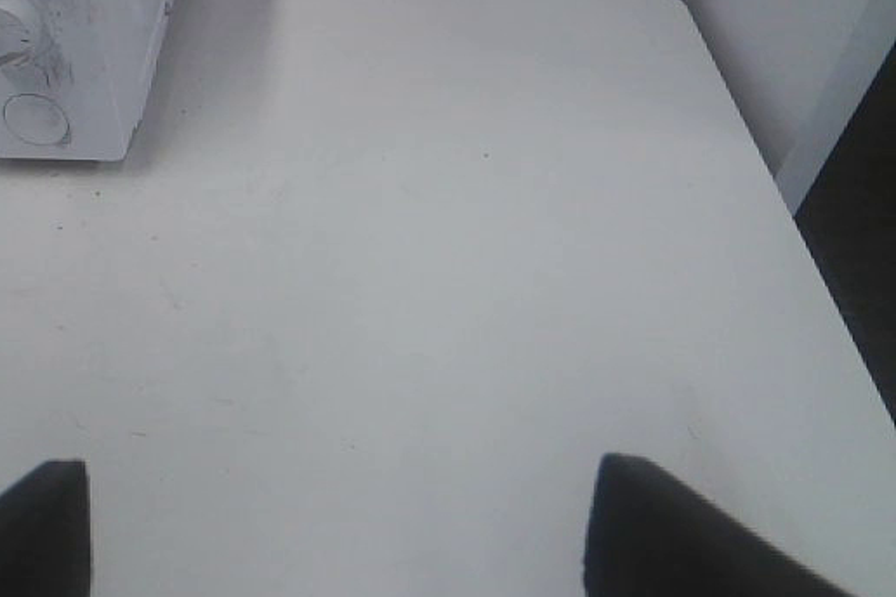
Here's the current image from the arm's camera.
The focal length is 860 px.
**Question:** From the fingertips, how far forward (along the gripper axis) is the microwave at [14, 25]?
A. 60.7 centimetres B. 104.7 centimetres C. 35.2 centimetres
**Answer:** C. 35.2 centimetres

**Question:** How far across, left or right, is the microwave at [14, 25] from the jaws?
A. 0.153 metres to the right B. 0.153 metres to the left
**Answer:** B. 0.153 metres to the left

